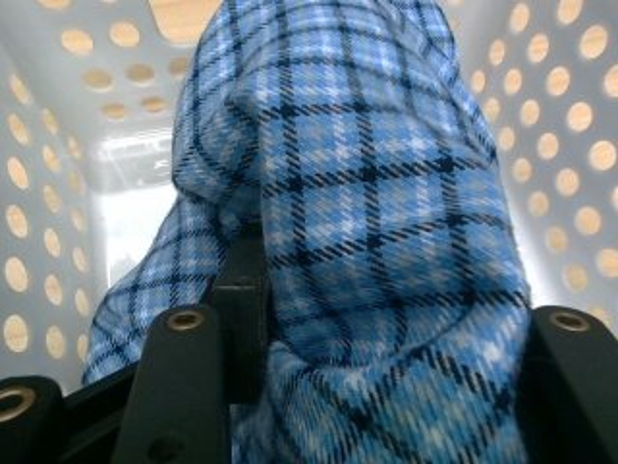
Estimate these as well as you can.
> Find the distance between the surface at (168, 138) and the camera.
0.166 m
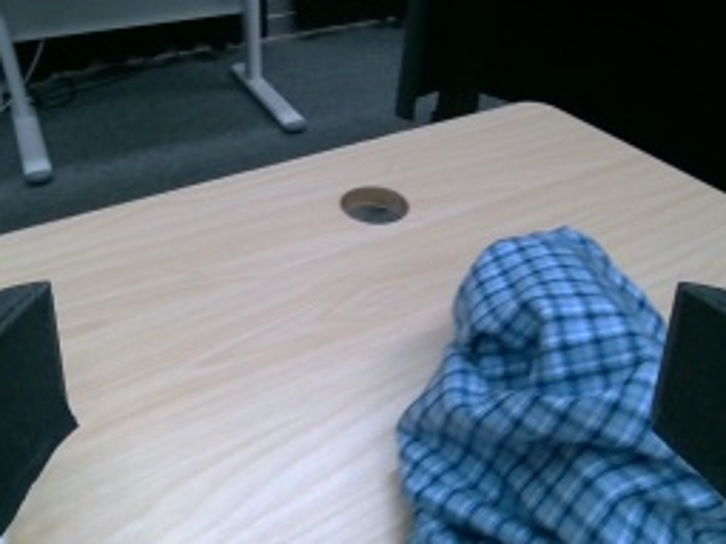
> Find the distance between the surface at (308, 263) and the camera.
0.396 m
